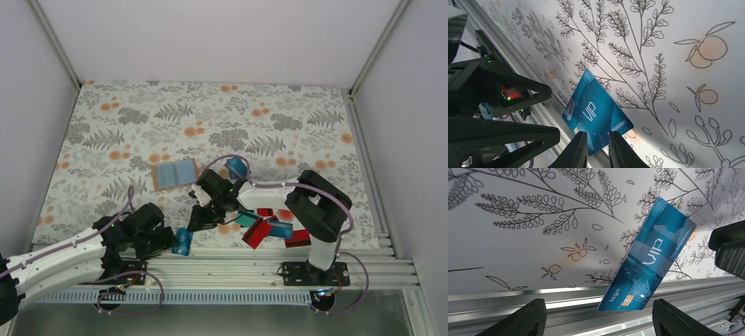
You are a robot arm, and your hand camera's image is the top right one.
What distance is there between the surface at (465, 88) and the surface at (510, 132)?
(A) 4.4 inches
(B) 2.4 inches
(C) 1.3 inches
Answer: B
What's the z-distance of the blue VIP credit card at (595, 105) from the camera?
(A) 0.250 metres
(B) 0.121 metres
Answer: B
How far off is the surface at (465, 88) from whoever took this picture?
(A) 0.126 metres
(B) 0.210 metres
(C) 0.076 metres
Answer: A
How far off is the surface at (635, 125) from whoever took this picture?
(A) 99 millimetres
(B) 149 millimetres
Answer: A
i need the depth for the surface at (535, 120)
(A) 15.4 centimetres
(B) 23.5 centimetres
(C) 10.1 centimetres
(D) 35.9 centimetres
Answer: B
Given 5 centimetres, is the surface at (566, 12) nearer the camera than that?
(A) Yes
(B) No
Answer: B
